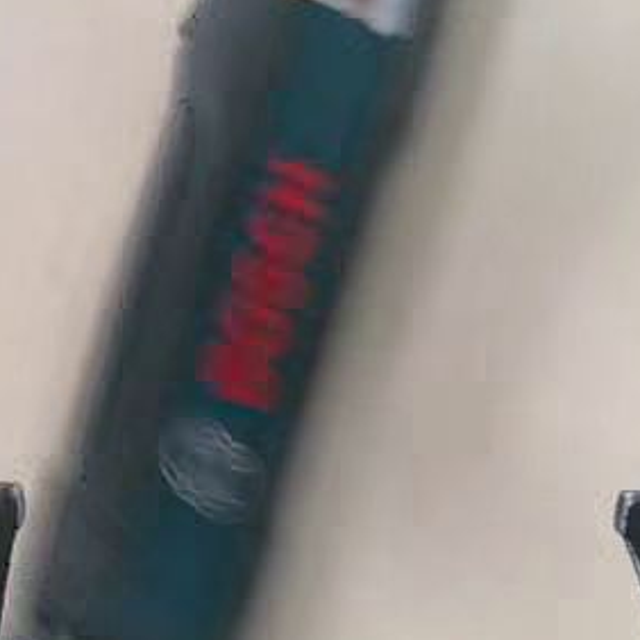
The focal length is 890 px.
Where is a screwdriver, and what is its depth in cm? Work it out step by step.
Position in the image: (257, 375)
Edge pixels: (104, 320), (307, 387)
Span in the image = √((307 − 104)² + (387 − 320)²) = 214 px
True span ≈ 3.5 cm
Distance = focal length × true span / span in the image = 890 × 3.5 / 214 = 14.6 cm
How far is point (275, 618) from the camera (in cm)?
14.5
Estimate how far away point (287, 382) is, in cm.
13.9
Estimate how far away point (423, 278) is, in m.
0.140
